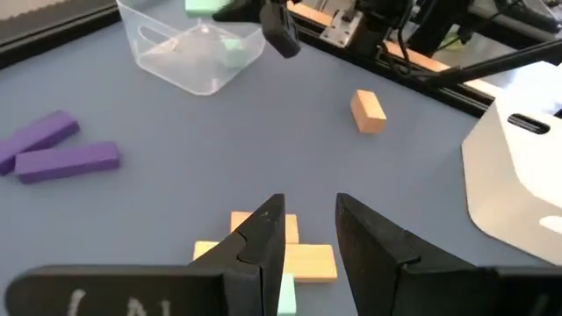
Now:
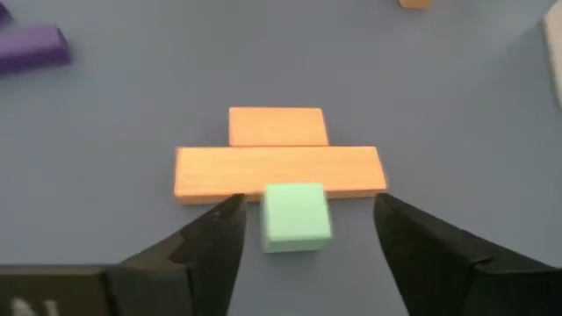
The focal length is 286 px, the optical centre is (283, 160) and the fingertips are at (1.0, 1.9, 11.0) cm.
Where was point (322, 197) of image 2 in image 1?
[293, 283]
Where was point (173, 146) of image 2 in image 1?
[191, 238]
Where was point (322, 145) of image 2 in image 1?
[294, 243]
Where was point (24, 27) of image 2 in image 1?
[93, 144]
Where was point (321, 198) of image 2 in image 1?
[292, 284]
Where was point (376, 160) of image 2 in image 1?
[331, 255]
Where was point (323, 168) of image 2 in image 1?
[294, 261]
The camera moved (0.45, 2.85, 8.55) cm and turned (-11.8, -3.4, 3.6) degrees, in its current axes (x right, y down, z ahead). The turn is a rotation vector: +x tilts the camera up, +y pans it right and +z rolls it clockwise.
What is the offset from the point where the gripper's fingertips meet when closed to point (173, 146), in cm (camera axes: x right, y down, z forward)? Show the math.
Same point in image 1: (191, 238)
Lens distortion: small
With the camera's turn undone = (191, 238) rotated by (11.8, 3.4, -3.6) degrees = (215, 181)
Shift in x = 215 - 173 = 42 px
Pixels from centre = 215 - 283 = -68 px
Depth = (focal length × move right - pixels from centre × move ahead) / shift = (286 × 0.45 - (-68) × 8.55) / 42 = (128.7 - (-581.4)) / 42 = 710.1 / 42 = 16.9 cm
Right of the camera = (x - centre x) × depth / focal length = (173 - 283) × 16.9 / 286 = -6.5 cm
Down from the camera = (y - centre y) × depth / focal length = (146 - 160) × 16.9 / 286 = -0.8 cm
Offset = (right, down, depth) - fingertips = (-6.5, -0.8, 16.9) - (1.0, 1.9, 11.0) = (-7.5, -2.7, 5.9) cm
Would closing now pinch that exact spot? no
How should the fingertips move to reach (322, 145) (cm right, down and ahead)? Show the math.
Same point in image 1: (294, 243)
Lens distortion: small
With the camera's turn undone = (294, 243) rotated by (11.8, 3.4, -3.6) degrees = (314, 181)
Shift in y = 181 - 145 = 36 px
Pixels from centre = 181 - 160 = 21 px
Depth = (focal length × move down - pixels from centre × move ahead) / shift = (286 × 2.85 - 21 × 8.55) / 36 = (815.1 - 179.55) / 36 = 635.55 / 36 = 17.7 cm
Right of the camera = (x - centre x) × depth / focal length = (322 - 283) × 17.7 / 286 = 2.4 cm
Down from the camera = (y - centre y) × depth / focal length = (145 - 160) × 17.7 / 286 = -0.9 cm
Offset = (right, down, depth) - fingertips = (2.4, -0.9, 17.7) - (1.0, 1.9, 11.0) = (1.4, -2.8, 6.7) cm
Would closing now pinch that exact spot? no
